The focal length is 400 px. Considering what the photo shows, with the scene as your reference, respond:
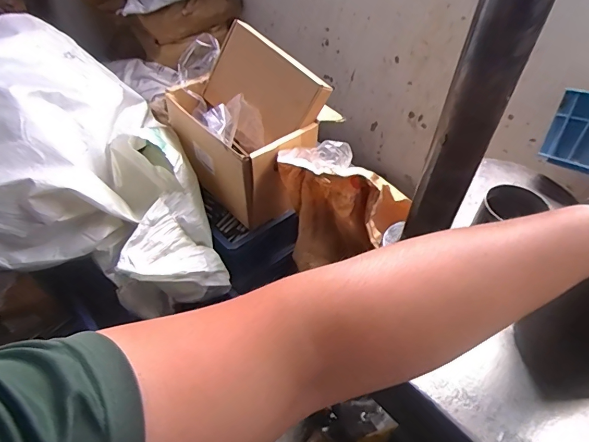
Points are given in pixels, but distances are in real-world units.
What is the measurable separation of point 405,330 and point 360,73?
1170 mm

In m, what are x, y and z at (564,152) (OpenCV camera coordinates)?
(0.449, -0.114, 0.664)

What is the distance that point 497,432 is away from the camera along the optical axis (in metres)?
0.465

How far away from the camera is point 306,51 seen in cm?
138.5

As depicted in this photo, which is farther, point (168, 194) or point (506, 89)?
point (168, 194)

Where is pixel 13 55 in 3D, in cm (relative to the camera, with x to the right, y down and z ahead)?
(-51.8, -30.6, 73.7)

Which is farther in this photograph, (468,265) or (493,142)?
(493,142)

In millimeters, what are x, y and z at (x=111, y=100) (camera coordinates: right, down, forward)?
(-418, -275, 911)

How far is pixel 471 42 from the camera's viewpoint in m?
0.397

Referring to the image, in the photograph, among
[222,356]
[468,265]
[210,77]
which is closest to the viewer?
[222,356]

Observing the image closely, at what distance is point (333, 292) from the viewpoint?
9.34 inches

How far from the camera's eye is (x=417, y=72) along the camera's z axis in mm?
1131

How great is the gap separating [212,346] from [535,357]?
47.1cm

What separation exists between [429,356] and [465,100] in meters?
0.289

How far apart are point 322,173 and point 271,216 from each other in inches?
9.16

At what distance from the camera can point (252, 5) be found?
4.617ft

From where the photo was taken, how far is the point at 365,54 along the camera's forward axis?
1.214 metres

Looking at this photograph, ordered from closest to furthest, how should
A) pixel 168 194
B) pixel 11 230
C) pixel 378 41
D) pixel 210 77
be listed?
pixel 11 230
pixel 168 194
pixel 210 77
pixel 378 41

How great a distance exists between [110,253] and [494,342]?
692 millimetres

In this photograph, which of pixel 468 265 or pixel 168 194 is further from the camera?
pixel 168 194

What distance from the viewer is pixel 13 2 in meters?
1.282

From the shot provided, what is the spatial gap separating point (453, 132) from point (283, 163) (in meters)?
0.347

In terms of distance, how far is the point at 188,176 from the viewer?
830 mm
